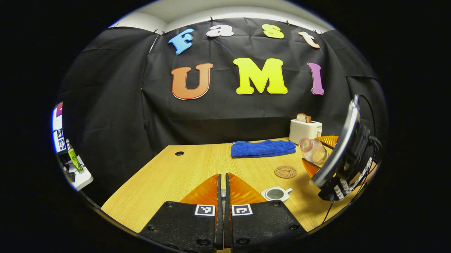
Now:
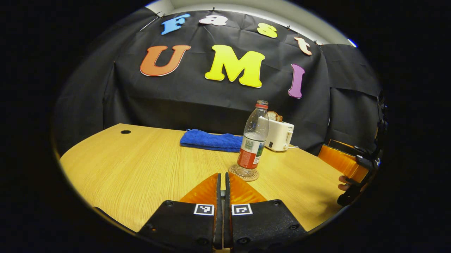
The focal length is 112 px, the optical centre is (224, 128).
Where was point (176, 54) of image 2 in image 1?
[202, 75]
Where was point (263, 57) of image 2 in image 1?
[281, 62]
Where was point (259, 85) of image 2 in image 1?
[285, 91]
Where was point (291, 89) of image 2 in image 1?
[314, 87]
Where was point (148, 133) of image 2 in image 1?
[200, 150]
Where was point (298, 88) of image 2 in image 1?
[319, 85]
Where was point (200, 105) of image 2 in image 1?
[240, 119]
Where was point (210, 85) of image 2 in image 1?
[243, 100]
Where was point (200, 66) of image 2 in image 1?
[229, 83]
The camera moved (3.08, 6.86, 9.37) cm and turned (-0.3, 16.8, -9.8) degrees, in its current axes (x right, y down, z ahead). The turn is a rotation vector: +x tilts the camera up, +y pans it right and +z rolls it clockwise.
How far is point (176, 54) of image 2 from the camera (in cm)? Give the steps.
In image 1: (202, 75)
Lens distortion: too large to triangulate
Depth by eye ≈ 47.3 cm
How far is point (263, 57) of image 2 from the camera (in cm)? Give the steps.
In image 1: (281, 62)
Lens distortion: too large to triangulate
Depth by eye ≈ 54.8 cm
